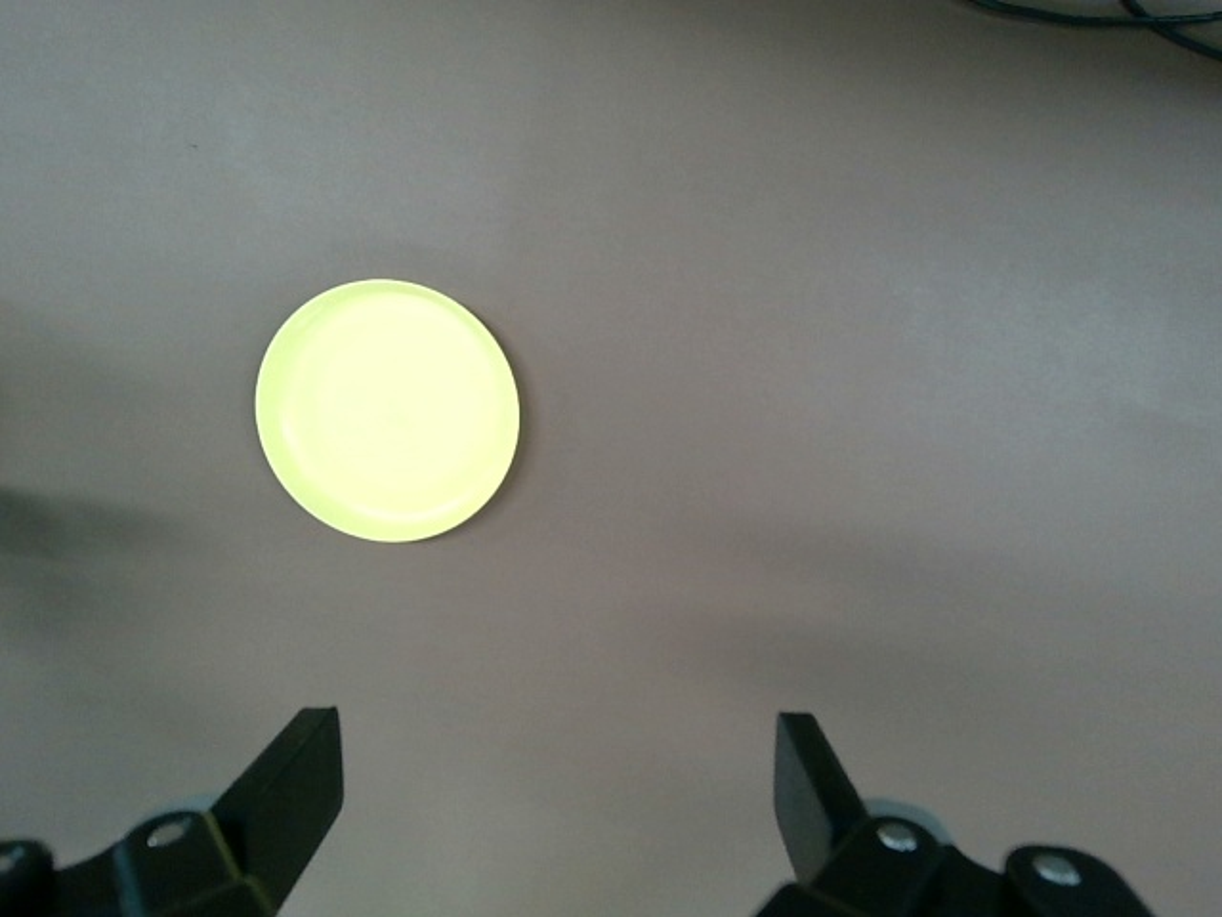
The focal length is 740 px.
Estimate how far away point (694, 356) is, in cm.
52.2
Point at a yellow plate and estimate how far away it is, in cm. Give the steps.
Location: (384, 392)
Edges: (256, 410), (518, 410)
Size in the image = 518 - 256 = 262 px
Real size ≈ 18.3 cm
Depth = focal length * real size / size in the image = 740 * 18.3 / 262 = 51.7 cm
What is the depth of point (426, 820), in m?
0.575
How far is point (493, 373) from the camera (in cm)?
51.8
